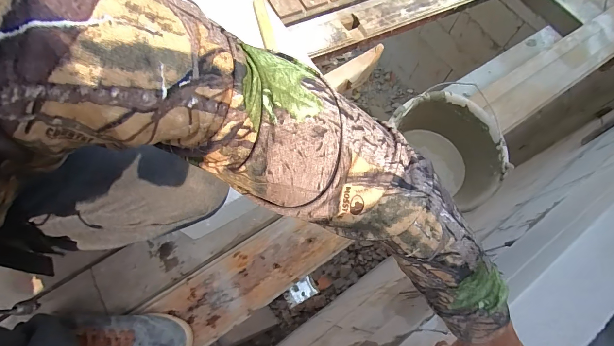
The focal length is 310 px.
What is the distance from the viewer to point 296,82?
0.185 m

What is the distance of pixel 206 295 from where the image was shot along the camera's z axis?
0.627m

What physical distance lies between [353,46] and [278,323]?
2.427 metres

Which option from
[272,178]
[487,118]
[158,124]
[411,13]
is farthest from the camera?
[411,13]

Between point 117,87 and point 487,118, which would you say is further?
point 487,118

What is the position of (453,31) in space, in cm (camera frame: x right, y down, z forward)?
(114.2, -110.0, 243.1)

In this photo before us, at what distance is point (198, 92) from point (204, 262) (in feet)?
1.808

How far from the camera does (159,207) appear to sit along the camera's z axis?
14.66 inches

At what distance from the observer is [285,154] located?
18.8cm

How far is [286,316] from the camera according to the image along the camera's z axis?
2704 mm

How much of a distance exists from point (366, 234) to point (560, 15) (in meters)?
1.425

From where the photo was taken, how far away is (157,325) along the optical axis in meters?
0.560

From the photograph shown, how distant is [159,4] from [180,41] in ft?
0.056

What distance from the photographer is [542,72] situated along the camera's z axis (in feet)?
2.950

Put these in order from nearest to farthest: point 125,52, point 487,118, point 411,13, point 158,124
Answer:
point 125,52 < point 158,124 < point 487,118 < point 411,13

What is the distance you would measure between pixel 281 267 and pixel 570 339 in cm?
47.5

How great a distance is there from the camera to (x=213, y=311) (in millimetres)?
615

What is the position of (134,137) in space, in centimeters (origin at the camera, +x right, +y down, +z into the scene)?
(-8.2, -1.7, 14.9)

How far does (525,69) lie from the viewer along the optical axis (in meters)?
0.897

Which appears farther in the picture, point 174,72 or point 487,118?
point 487,118

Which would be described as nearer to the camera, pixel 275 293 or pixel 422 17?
pixel 275 293

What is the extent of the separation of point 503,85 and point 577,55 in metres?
0.305

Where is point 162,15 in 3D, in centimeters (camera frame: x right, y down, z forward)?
(-6.4, -6.9, 13.7)
